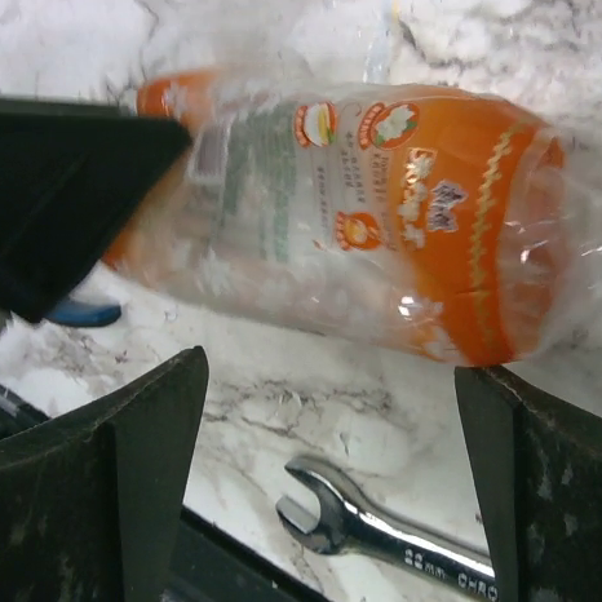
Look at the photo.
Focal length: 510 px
Would a camera move just long enough to touch the bottle at pixel (417, 220) be too short to touch the silver wrench at pixel (352, 525)?
Answer: Yes
Suppose a toy car drives from the bottle at pixel (417, 220) straight to the photo's left side. Does it have to cross the middle of the photo?
Answer: Yes
Would the lens need a longer focus distance for the bottle at pixel (417, 220) than for the silver wrench at pixel (352, 525)?
Answer: No
In a y-up frame laid over the photo, is the y component of the offset vector from the bottle at pixel (417, 220) toward the silver wrench at pixel (352, 525) negative or positive?
Answer: Negative
